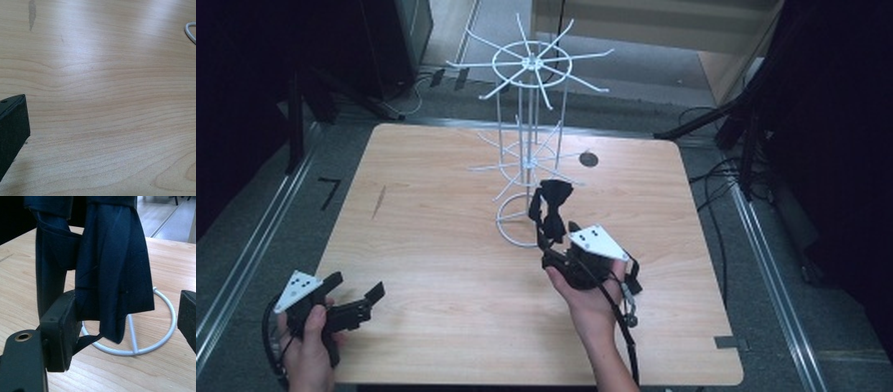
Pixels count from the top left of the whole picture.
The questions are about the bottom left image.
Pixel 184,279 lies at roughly 30.0 cm from the camera.
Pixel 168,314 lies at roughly 24.6 cm from the camera.
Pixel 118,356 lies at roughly 20.8 cm from the camera.
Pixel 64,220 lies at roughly 10.4 cm from the camera.
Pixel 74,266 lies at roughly 9.2 cm from the camera.
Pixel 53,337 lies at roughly 7.0 cm from the camera.
